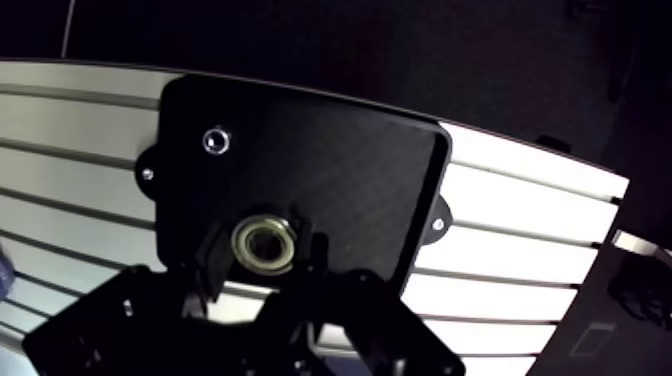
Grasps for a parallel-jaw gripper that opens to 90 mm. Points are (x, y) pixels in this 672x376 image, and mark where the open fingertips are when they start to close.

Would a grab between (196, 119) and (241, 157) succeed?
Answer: Yes

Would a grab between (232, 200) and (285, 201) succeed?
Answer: No

